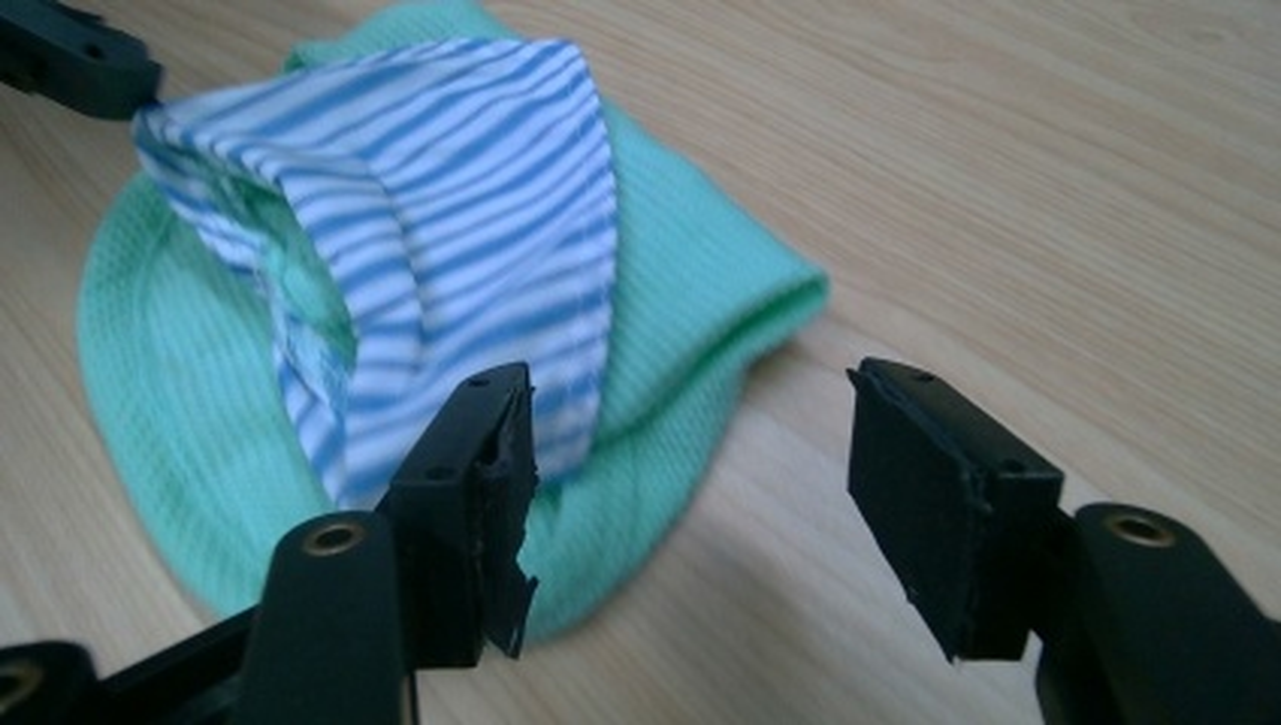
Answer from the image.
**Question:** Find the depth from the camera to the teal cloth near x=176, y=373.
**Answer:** 15.0 cm

